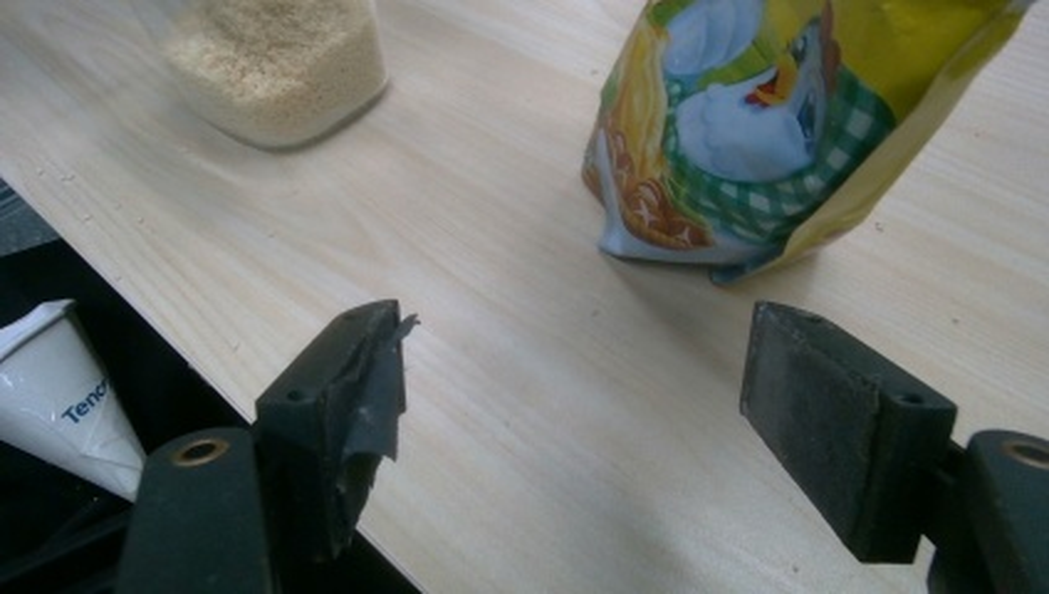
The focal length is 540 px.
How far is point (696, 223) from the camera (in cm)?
14.1
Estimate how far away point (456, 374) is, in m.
0.158
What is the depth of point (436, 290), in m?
0.175
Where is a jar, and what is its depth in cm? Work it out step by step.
Location: (275, 60)
Edge pixels: (171, 74), (384, 74)
Span in the image = 384 − 171 = 213 px
Actual span ≈ 7.9 cm
Distance = focal length × actual span / span in the image = 540 × 7.9 / 213 = 20.0 cm
